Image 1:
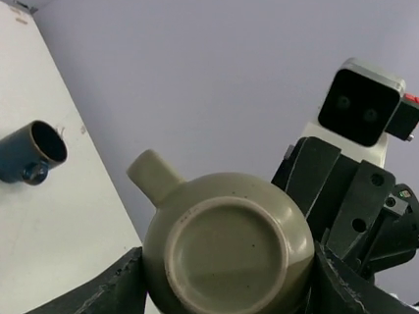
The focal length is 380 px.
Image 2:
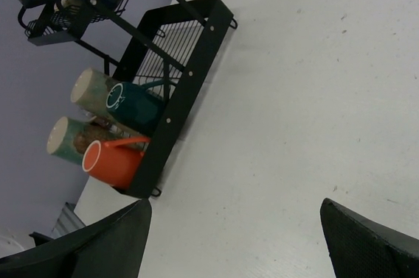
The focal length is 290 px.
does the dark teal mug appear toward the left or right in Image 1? Left
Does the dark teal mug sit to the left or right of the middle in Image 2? Left
